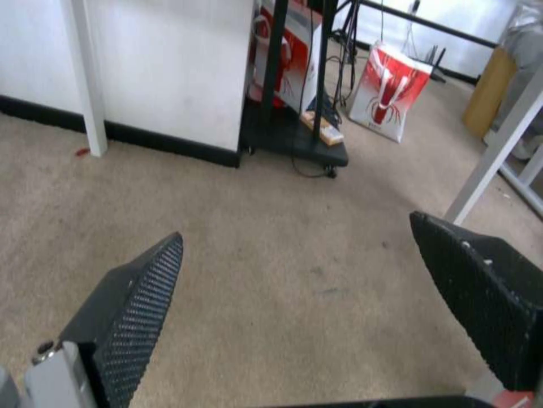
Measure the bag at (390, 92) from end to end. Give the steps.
Physical span ~ 27.2 cm
Endpoints: (360, 79), (413, 103)
Apparent span = sqrt((413 - 360)**2 + (103 - 79)**2) = 58 px
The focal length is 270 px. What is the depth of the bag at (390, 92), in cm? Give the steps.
Depth = focal length * physical span / apparent span = 270 * 27.2 / 58 = 126.6 cm
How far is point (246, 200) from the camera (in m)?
0.87
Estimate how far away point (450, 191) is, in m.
1.25
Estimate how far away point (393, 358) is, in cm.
63.8
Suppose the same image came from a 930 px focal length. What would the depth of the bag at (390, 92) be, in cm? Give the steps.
Depth = focal length * physical span / apparent span = 930 * 27.2 / 58 = 436.1 cm
